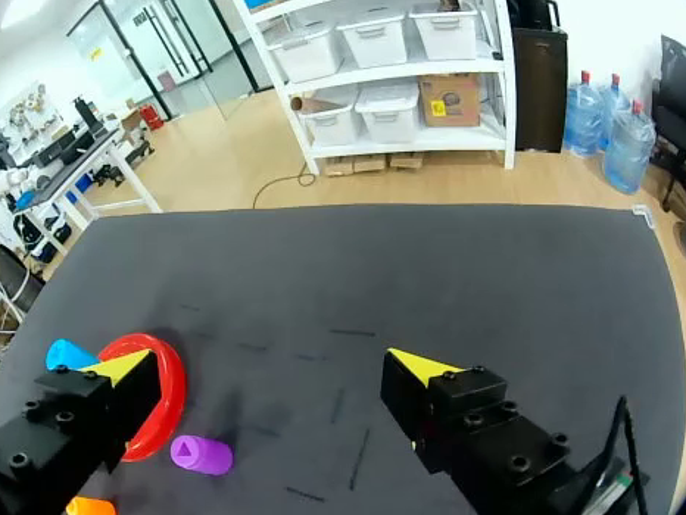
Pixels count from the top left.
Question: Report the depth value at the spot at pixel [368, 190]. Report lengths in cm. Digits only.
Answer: 152.9

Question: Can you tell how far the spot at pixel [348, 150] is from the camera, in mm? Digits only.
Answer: 1531

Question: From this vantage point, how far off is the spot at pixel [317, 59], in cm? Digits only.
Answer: 115.7

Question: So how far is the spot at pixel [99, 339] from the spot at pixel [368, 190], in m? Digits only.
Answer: 1.351

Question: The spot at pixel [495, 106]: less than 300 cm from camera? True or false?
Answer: true

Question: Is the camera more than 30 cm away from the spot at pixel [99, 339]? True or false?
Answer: true

